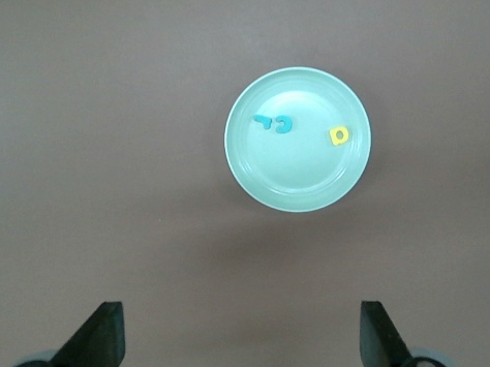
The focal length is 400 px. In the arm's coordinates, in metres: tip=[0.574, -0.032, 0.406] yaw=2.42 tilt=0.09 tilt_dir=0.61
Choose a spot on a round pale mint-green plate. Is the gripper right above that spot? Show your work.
Round pale mint-green plate: at (294, 158)
Going straight down, the gripper lands at: (267, 153)
Offset right in the picture: about 0.037 m
Offset up in the picture: about -0.009 m
Picture right, in the arm's axes = (cos(yaw), sin(yaw)) = (cos(2.42), sin(2.42)) = (-0.751, 0.661)
Picture up, in the arm's axes = (-sin(yaw), cos(yaw)) = (-0.661, -0.751)
Move = offset right * picture right + offset up * picture up = 0.037 * (-0.751, 0.661) + (-0.009) * (-0.661, -0.751) = (-0.022, 0.031) m
Target = tip + move = (0.574, -0.032) + (-0.022, 0.031) = (0.552, -0.001) m
Distance to move = sqrt((-0.022)^2 + 0.031^2) = 0.038 m
Lined up (within 0.02 m)? 0.038 >= 0.02, so no
